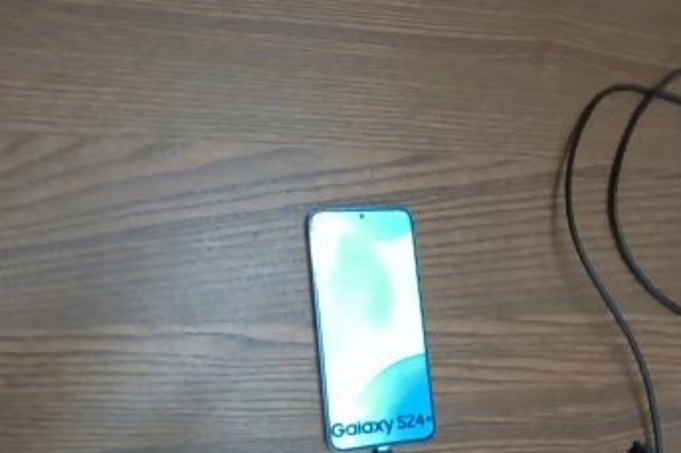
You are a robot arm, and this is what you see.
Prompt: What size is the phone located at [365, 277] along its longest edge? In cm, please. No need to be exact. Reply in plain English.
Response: At full length, the phone located at [365, 277] measures close to 16 cm.

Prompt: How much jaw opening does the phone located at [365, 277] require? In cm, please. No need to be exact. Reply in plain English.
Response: From the image, the width of the phone located at [365, 277] is estimated at 7 cm.

